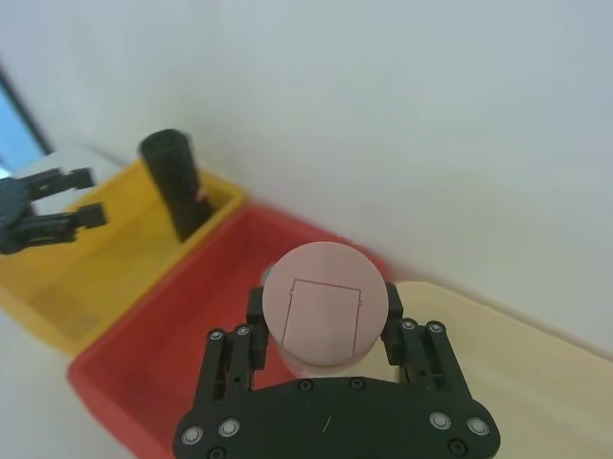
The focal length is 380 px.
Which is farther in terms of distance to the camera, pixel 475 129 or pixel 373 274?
pixel 475 129

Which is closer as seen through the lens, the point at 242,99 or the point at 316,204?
the point at 242,99

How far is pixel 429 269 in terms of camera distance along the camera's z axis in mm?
360

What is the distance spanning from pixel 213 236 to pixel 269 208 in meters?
0.074

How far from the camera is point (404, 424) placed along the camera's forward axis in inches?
3.89

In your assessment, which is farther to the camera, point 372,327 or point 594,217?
point 594,217

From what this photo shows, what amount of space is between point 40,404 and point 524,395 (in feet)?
1.471

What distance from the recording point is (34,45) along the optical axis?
1.842 feet

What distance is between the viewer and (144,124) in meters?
0.510

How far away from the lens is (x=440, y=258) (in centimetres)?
34.4

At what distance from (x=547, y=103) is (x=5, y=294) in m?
0.472

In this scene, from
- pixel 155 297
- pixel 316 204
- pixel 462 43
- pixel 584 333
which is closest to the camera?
pixel 462 43

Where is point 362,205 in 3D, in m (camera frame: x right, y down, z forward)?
(0.053, -0.024, 0.367)

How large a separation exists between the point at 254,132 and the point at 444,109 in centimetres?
21.0

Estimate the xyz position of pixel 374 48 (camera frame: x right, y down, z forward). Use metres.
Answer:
(0.045, -0.124, 0.255)

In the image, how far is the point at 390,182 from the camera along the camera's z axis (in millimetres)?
326

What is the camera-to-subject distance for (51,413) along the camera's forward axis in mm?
351

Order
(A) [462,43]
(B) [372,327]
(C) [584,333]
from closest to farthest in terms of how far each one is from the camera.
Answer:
1. (B) [372,327]
2. (A) [462,43]
3. (C) [584,333]

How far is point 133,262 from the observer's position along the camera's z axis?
0.472 m

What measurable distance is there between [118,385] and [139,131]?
341 mm

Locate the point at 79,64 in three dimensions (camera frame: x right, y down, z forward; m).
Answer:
(-0.315, -0.227, 0.511)

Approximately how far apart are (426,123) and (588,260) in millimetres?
145

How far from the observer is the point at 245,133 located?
40.8 centimetres
